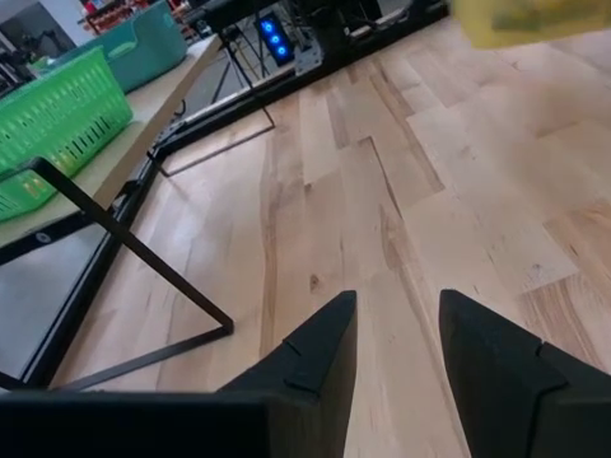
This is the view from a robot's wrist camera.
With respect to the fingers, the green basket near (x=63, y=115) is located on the left.
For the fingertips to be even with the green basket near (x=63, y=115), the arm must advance eight inches.
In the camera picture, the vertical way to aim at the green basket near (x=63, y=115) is up.
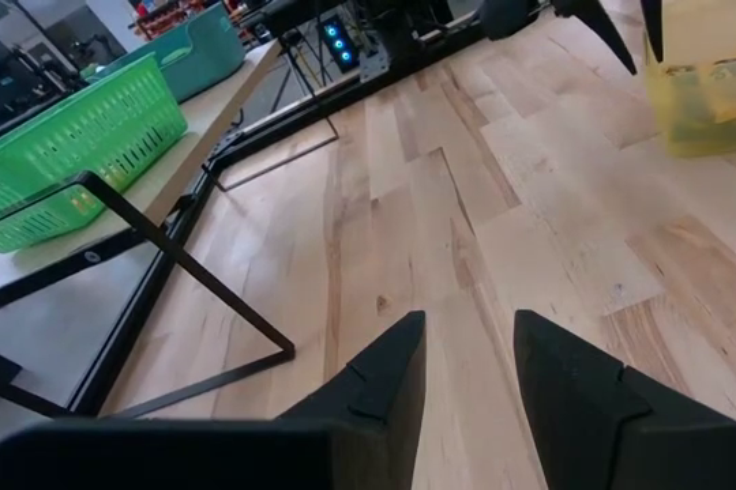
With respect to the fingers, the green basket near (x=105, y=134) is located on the left.
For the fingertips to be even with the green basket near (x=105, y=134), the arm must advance eight inches.
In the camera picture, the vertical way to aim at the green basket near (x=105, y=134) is up.
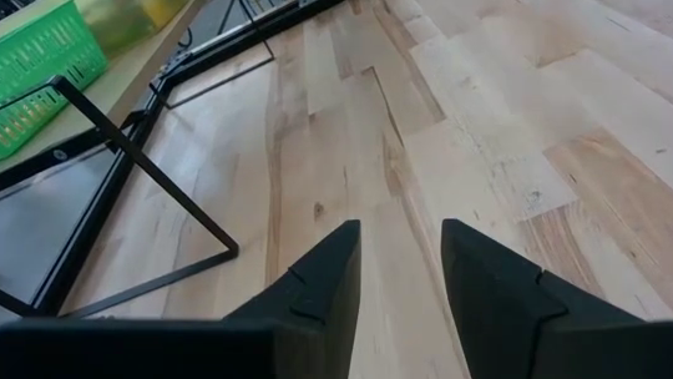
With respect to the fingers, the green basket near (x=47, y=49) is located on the left.
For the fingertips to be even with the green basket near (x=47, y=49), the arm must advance seven inches.
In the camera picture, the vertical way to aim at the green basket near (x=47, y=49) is up.
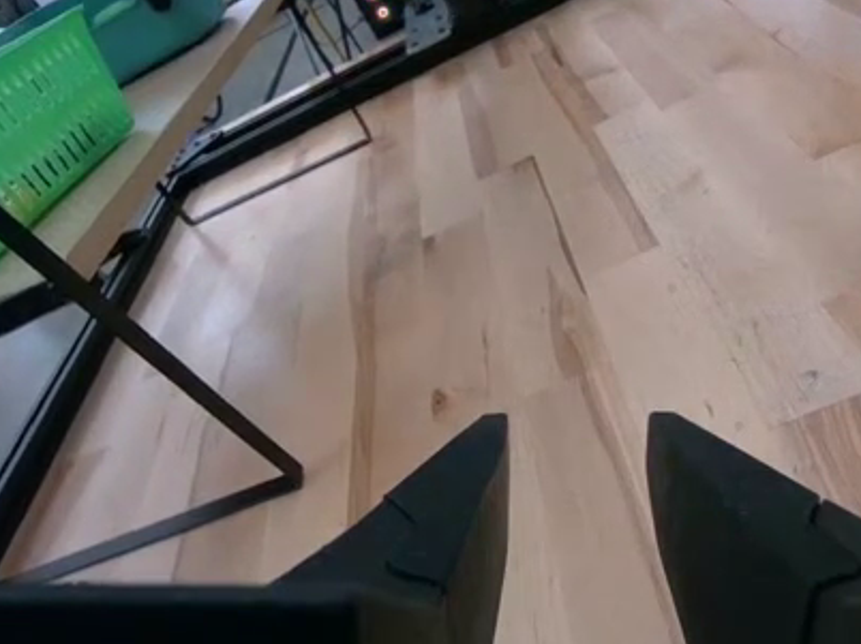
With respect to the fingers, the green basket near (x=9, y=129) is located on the left.
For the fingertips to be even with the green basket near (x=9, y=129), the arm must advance eight inches.
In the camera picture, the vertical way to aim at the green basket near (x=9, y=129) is up.
